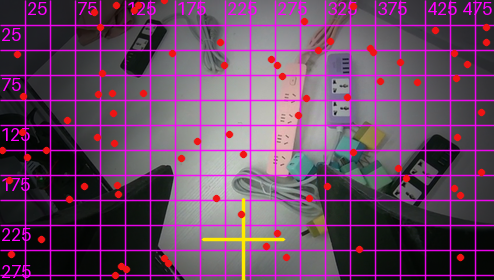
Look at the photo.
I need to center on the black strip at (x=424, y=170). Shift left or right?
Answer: Looks like right.
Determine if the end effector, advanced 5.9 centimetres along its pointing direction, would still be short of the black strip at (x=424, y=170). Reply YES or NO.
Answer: YES
